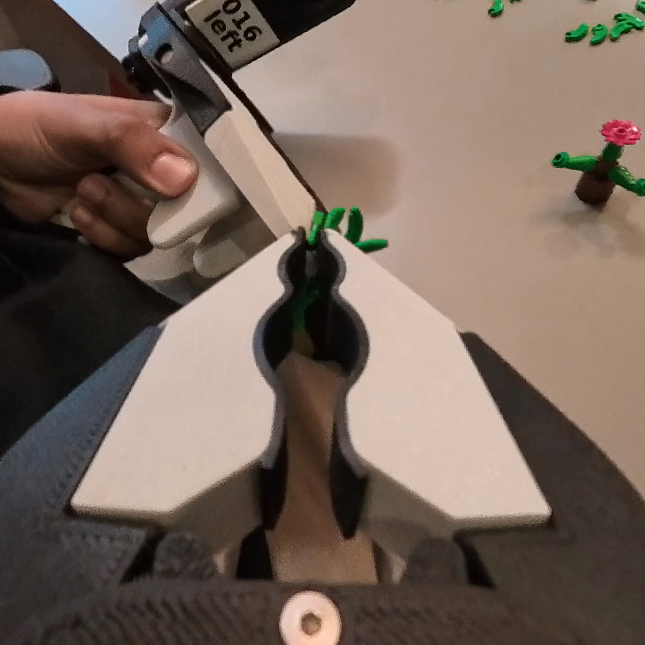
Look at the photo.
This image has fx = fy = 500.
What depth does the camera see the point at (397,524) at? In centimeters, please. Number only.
7.3

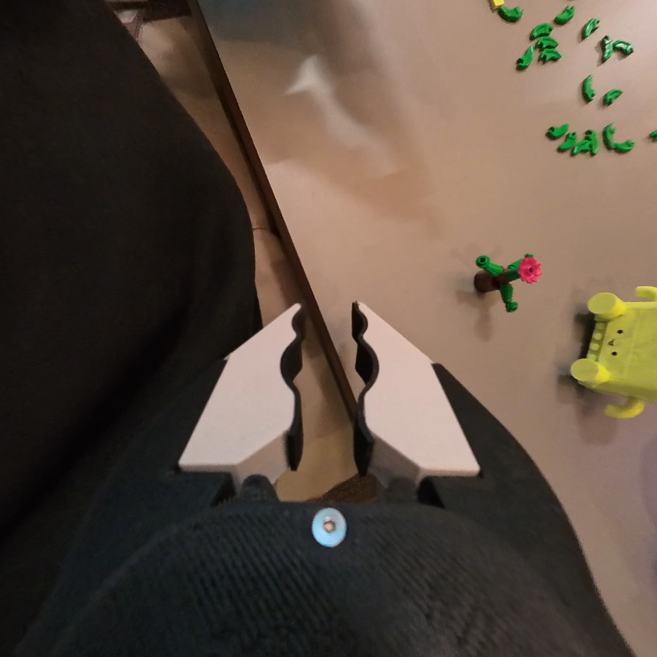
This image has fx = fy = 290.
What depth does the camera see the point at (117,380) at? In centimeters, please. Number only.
9.9

